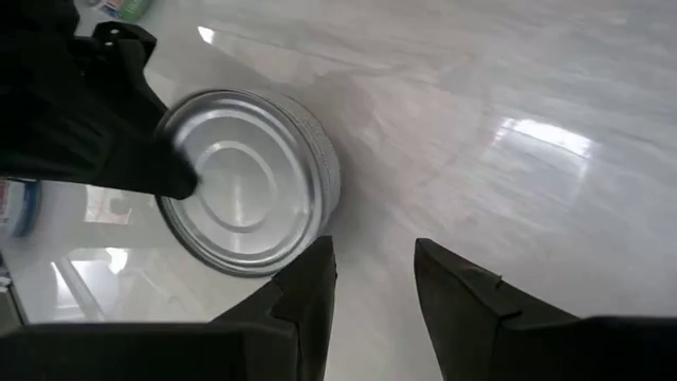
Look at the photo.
How far am I from the silver tin at column 252, row 141, measured at the fingertips?
[a] 8 cm
[b] 2 cm
[c] 4 cm
a
